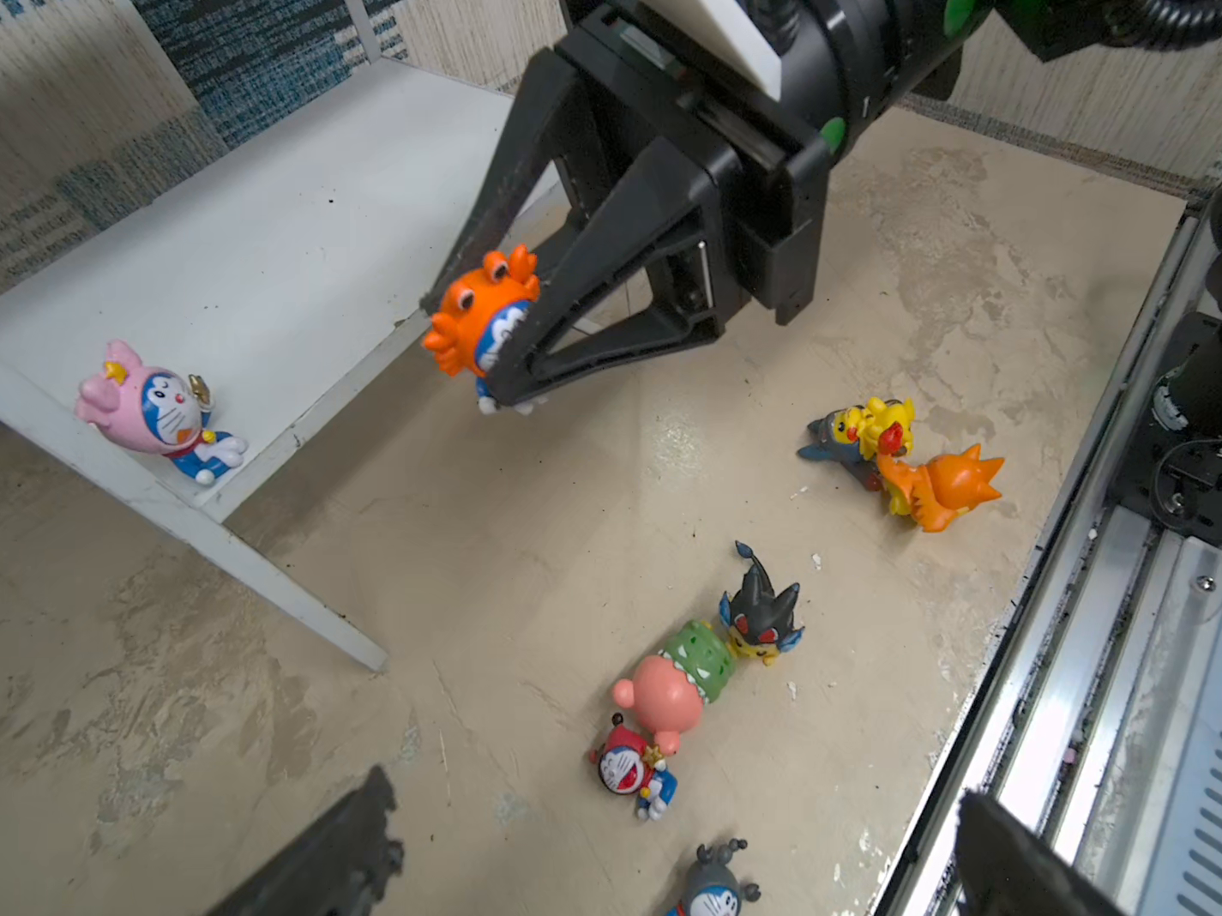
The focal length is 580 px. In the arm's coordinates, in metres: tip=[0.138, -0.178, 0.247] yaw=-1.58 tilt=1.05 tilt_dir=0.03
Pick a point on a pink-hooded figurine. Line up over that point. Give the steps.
Pink-hooded figurine: pixel (143, 405)
Where the gripper would land: (696, 878)
Gap right in the image ≈ -0.180 m
Gap up in the image ≈ 0.123 m
Image right, in the arm's axes = (cos(yaw), sin(yaw)) = (cos(-1.58), sin(-1.58)) = (-0.009, -1.000)
Image up, in the arm's axes = (-sin(yaw), cos(yaw)) = (1.000, -0.009)
Move = gap right × image right + gap up × image up = -0.180 × (-0.009, -1.000) + 0.123 × (1.000, -0.009) = (0.125, 0.179) m
Target = tip + move = (0.138, -0.178) + (0.125, 0.179) = (0.263, 0.001) m
Length of the move = √(0.125² + 0.179²) = 0.218 m
Lined up already (within 0.02 m)? 0.218 ≥ 0.02, so no
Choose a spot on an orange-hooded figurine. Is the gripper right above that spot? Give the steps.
Orange-hooded figurine: pixel (492, 294)
Where the gripper would land: (696, 878)
Gap right in the image ≈ -0.050 m
Gap up in the image ≈ 0.126 m
Image right, in the arm's axes = (cos(yaw), sin(yaw)) = (cos(-1.58), sin(-1.58)) = (-0.009, -1.000)
Image up, in the arm's axes = (-sin(yaw), cos(yaw)) = (1.000, -0.009)
Move = gap right × image right + gap up × image up = -0.050 × (-0.009, -1.000) + 0.126 × (1.000, -0.009) = (0.126, 0.049) m
Target = tip + move = (0.138, -0.178) + (0.126, 0.049) = (0.264, -0.129) m
Length of the move = √(0.126² + 0.049²) = 0.135 m
Lined up (within 0.02 m)? 0.135 ≥ 0.02, so no
